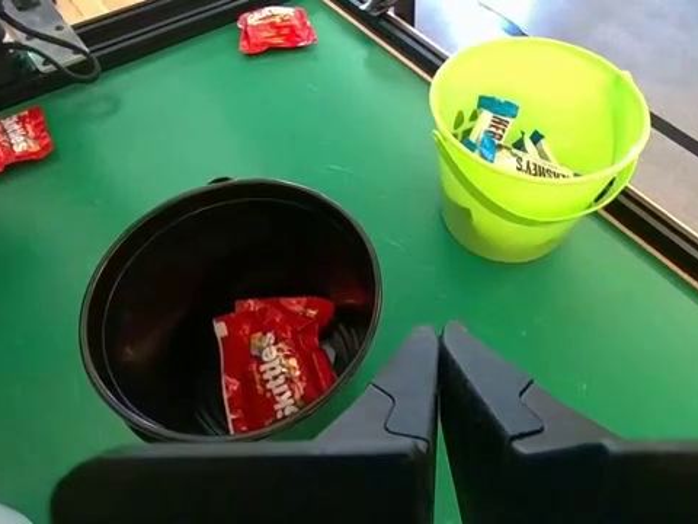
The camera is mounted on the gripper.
Question: Verify: point column 682, row 371 has smaller depth from the camera than point column 134, row 66. (Y/N)
Answer: Y

Question: Point column 256, row 294 is how far from the camera in millimetres? Tell me briefly.
Answer: The camera is 347 mm from point column 256, row 294.

Question: Estimate depth: point column 105, row 150. Use millimetres. Tell me briefly.
Answer: 467 mm, roughly.

Question: Work out how far point column 291, row 294 is from the camera's viewpoint. Use millimetres. Tell me briefly.
Answer: The depth is 349 mm.

Question: Straight-line distance, point column 256, row 294 to point column 105, row 150 in millimetres? Tell me briefly.
Answer: Approximately 239 mm.

Question: Camera distance of point column 676, row 48 in millimetres? Tell me briefly.
Answer: The camera is 1899 mm from point column 676, row 48.

Question: What's the camera's distance to point column 79, row 140 in millimetres? Tell me briefly.
Answer: I'd say 476 mm.

Question: How long would a straight line from point column 134, row 66 to point column 682, row 371 be in millimetres? Tell me briefly.
Answer: The distance is about 600 mm.

